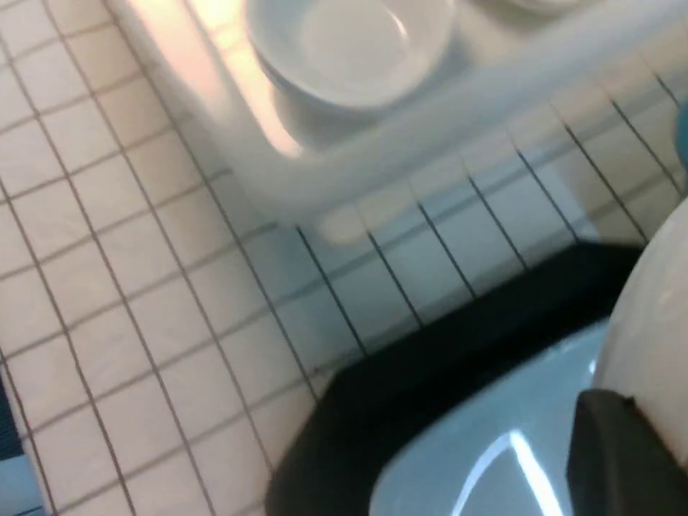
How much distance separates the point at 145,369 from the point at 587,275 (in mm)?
266

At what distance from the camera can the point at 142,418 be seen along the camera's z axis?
1.259 ft

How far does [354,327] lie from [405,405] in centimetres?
5.9

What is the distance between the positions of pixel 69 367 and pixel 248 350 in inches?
4.08

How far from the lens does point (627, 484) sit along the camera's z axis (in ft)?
0.242

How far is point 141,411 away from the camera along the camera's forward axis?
1.264 feet

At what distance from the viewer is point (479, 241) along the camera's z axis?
0.404m

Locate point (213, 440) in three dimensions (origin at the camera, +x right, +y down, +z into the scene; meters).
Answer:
(-0.074, 0.104, 0.378)

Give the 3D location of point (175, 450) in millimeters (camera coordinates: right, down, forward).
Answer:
(-95, 110, 377)

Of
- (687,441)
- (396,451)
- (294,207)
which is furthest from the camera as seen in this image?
(396,451)

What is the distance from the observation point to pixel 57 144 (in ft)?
1.444

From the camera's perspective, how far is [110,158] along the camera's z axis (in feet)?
1.427

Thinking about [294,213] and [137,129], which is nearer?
[294,213]

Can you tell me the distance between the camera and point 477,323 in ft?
1.214

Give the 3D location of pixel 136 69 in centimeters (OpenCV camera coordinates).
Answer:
(-13.9, -12.7, 45.4)

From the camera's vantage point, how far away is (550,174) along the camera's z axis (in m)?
0.414

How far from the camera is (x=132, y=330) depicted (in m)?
0.400

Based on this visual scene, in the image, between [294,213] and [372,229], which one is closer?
[294,213]

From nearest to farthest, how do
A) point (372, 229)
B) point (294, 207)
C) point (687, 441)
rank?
point (687, 441) → point (294, 207) → point (372, 229)

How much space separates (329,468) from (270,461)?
3.5 centimetres

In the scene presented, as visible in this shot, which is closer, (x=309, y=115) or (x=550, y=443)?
(x=550, y=443)

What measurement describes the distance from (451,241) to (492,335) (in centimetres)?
7.0

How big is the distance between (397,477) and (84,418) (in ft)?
0.599
